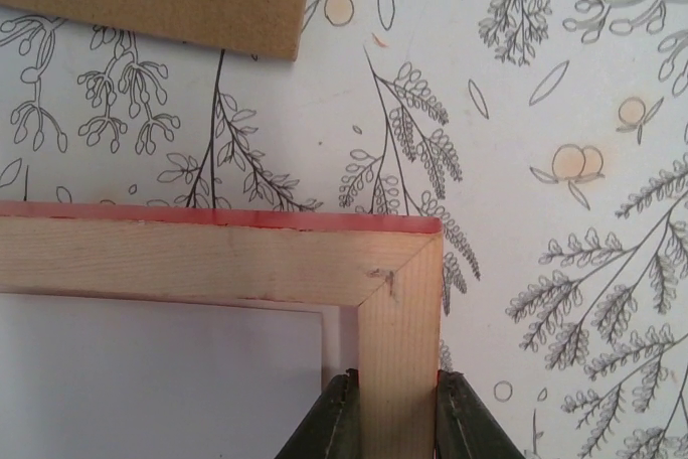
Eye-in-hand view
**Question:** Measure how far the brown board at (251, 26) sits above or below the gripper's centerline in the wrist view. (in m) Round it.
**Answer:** 0.07 metres up

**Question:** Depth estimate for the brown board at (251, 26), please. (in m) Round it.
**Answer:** 0.11 metres

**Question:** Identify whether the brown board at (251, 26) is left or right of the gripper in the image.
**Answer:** left

